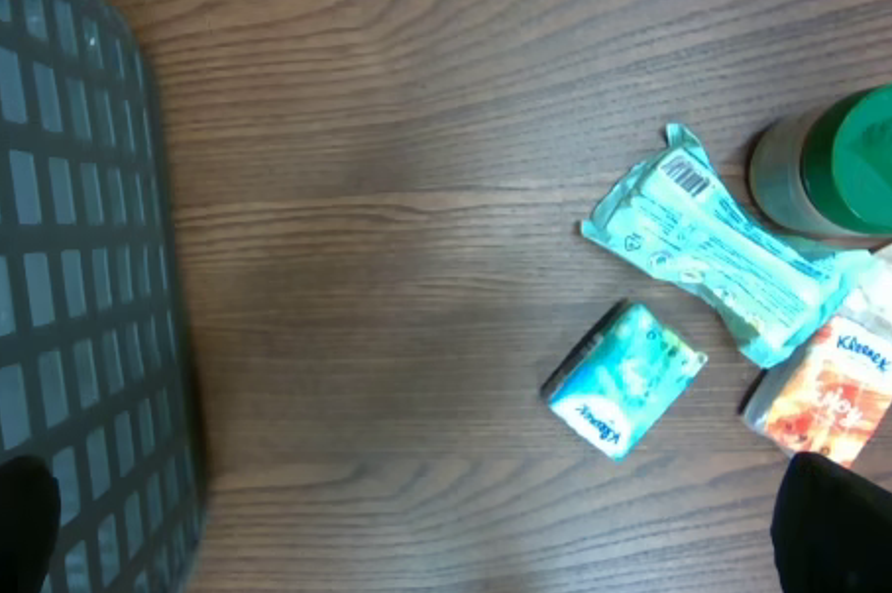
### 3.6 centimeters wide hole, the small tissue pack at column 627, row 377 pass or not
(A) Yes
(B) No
B

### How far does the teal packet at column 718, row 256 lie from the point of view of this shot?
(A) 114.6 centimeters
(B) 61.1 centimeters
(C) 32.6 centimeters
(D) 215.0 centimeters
C

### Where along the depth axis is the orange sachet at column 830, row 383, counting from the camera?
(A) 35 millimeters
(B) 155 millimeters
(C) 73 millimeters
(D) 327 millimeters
D

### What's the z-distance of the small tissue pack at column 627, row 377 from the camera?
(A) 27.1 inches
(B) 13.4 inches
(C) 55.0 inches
B

